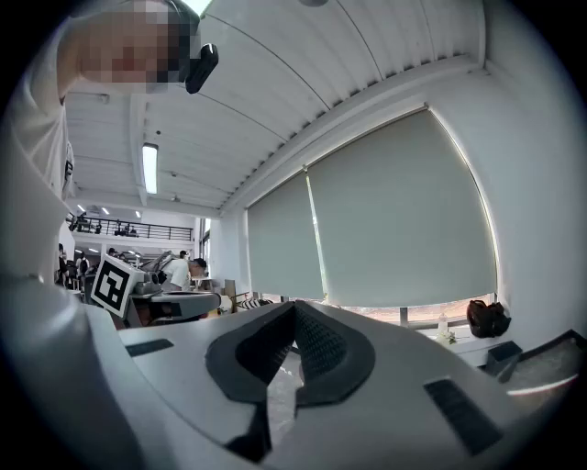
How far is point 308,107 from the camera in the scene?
1.32 meters

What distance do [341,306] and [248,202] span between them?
259.1 centimetres

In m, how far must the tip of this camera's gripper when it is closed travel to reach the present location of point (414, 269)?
1.44

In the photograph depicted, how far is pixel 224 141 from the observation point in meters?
1.64

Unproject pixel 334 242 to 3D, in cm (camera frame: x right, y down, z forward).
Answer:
(46.5, 9.5, 159.4)

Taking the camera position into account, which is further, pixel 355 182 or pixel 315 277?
pixel 315 277

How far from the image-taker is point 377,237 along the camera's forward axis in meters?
1.27

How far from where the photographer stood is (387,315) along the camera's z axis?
124.9cm

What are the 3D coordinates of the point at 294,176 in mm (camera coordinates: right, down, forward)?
(3, -918, 2106)

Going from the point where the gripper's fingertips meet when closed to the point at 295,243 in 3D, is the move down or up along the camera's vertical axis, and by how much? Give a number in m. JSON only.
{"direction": "down", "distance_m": 0.078}

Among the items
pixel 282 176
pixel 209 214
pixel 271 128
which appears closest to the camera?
pixel 271 128

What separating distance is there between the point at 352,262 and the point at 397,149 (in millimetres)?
1319

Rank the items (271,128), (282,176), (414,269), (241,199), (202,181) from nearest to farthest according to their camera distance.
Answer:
(414,269) → (271,128) → (282,176) → (202,181) → (241,199)

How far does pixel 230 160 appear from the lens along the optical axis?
6.633ft

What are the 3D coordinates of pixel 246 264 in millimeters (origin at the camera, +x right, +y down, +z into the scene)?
(-1037, 646, 2854)

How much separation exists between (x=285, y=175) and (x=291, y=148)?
452mm

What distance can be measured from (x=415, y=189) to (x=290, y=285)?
194.8 centimetres

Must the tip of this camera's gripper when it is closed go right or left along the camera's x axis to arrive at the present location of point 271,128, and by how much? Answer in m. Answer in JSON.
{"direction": "left", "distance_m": 0.307}

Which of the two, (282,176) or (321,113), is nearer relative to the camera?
(321,113)

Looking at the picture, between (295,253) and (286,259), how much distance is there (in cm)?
20.6

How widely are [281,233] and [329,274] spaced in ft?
3.36

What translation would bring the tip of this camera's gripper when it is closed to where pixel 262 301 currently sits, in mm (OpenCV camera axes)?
(-456, 917, 1773)

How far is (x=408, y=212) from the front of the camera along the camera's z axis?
1077 millimetres

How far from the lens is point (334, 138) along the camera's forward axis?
1.47 m

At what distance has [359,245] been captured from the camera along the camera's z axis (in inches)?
54.62

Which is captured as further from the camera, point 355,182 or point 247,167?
point 247,167

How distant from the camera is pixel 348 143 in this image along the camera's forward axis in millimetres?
1505
